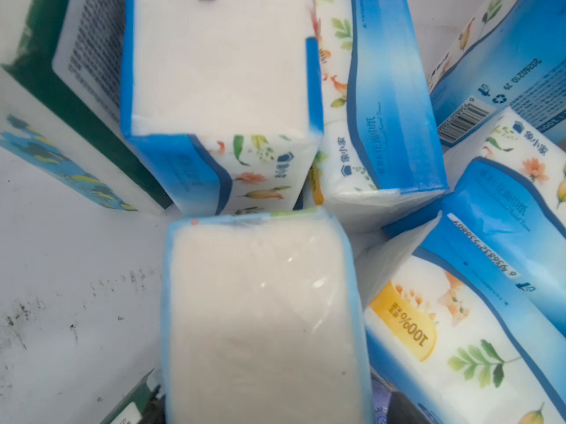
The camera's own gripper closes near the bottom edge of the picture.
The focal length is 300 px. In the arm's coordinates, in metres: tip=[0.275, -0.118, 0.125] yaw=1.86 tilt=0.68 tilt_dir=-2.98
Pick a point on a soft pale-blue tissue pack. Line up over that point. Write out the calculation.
Soft pale-blue tissue pack: at (259, 352)
Going straight down, the gripper lands at: (284, 410)
Gap right in the image ≈ -0.010 m
Gap up in the image ≈ 0.021 m
Image right, in the arm's axes = (cos(yaw), sin(yaw)) = (cos(1.86), sin(1.86)) = (-0.285, 0.958)
Image up, in the arm's axes = (-sin(yaw), cos(yaw)) = (-0.958, -0.285)
Move = gap right · image right + gap up · image up = -0.010 · (-0.285, 0.958) + 0.021 · (-0.958, -0.285) = (-0.017, -0.016) m
New position = tip + move = (0.275, -0.118) + (-0.017, -0.016) = (0.258, -0.134) m
Length of the move = √((-0.017)² + (-0.016)²) = 0.023 m
Already lined up (within 0.02 m)? 0.023 ≥ 0.02, so no
